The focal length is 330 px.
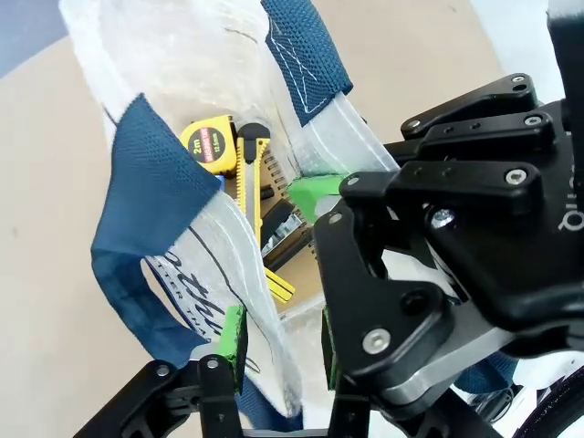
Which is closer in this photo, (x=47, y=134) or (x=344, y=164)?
(x=344, y=164)

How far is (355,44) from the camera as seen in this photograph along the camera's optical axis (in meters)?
0.403

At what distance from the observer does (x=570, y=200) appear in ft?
0.170

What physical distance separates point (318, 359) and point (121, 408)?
1.241 feet

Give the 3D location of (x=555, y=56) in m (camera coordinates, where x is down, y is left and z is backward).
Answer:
(-0.306, -0.482, -0.405)

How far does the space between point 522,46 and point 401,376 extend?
68.3cm

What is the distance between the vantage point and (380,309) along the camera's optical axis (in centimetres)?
6.1

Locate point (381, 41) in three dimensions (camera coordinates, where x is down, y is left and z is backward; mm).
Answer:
(-262, -130, -415)

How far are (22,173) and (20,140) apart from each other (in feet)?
0.137

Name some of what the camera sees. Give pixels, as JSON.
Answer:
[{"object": "yellow tape measure", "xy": [207, 146]}, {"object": "lettered bag wall", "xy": [274, 338]}, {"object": "yellow utility knife", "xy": [251, 182]}]

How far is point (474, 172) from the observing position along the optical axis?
6.9 centimetres

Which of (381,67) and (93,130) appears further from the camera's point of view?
(381,67)

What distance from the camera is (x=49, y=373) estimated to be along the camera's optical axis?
0.312m

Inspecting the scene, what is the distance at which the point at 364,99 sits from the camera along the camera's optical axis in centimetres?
41.2

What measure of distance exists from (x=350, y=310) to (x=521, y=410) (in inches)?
46.29

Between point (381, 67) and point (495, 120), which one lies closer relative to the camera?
point (495, 120)

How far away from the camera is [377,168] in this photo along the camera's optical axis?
103 mm

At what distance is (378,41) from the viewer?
16.26 inches
